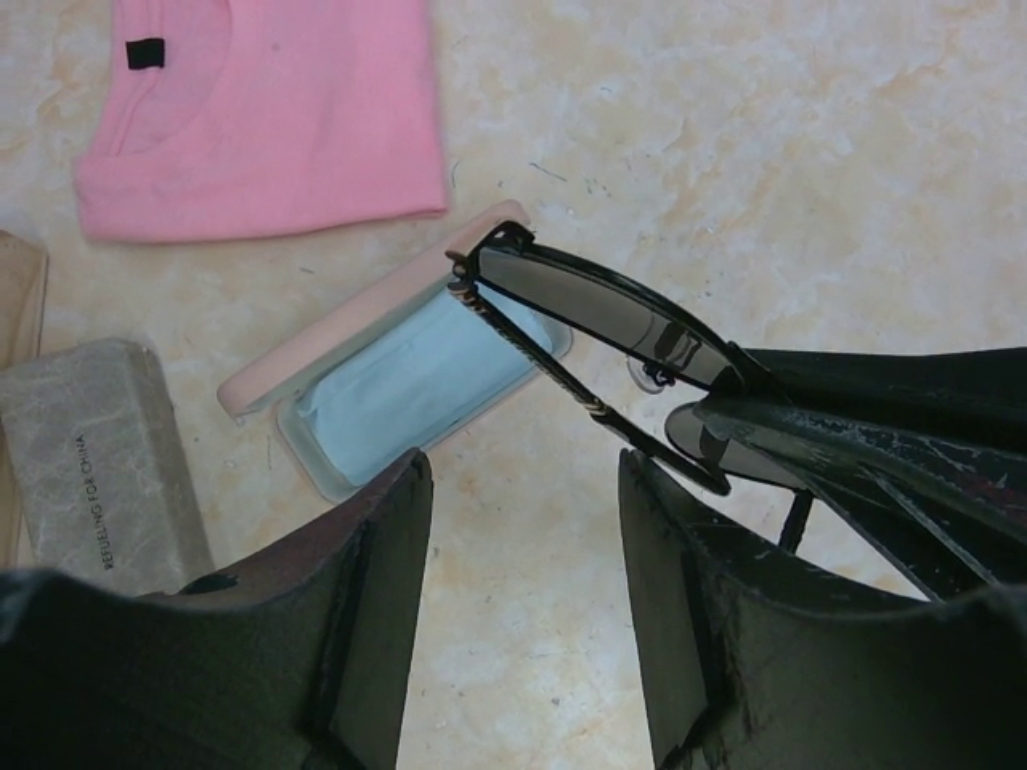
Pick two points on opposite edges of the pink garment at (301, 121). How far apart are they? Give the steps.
Physical size ≈ 19.0 cm
Opposite edges: (101, 121), (437, 121)
Apparent size = 437 - 101 = 336 px
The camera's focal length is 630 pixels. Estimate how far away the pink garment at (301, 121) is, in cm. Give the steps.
Distance = focal length × physical size / apparent size = 630 × 19.0 / 336 = 35.6 cm
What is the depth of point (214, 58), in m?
0.351
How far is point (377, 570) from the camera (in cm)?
9.8
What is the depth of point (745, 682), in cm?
6.4
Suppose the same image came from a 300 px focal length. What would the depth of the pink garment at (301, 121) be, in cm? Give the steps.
Distance = focal length × physical size / apparent size = 300 × 19.0 / 336 = 17.0 cm
